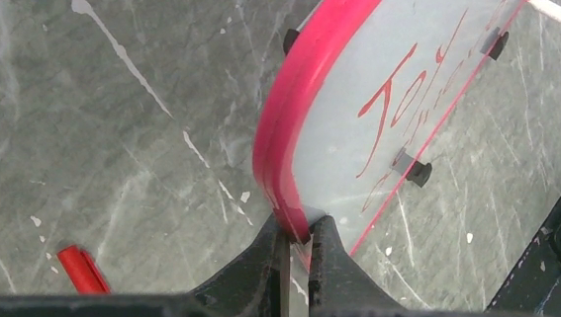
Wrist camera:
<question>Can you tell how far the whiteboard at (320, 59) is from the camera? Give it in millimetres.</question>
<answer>85 mm.</answer>
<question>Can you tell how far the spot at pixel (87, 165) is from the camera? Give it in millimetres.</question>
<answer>273 mm.</answer>
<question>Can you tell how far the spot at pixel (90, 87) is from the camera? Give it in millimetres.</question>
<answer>277 mm.</answer>
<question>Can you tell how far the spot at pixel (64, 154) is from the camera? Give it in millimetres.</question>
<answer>268 mm.</answer>
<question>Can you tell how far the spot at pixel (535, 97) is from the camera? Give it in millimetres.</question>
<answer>484 mm.</answer>
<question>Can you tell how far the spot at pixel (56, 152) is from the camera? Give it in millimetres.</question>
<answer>266 mm.</answer>
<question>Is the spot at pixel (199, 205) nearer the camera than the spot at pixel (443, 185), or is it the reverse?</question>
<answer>The spot at pixel (199, 205).</answer>
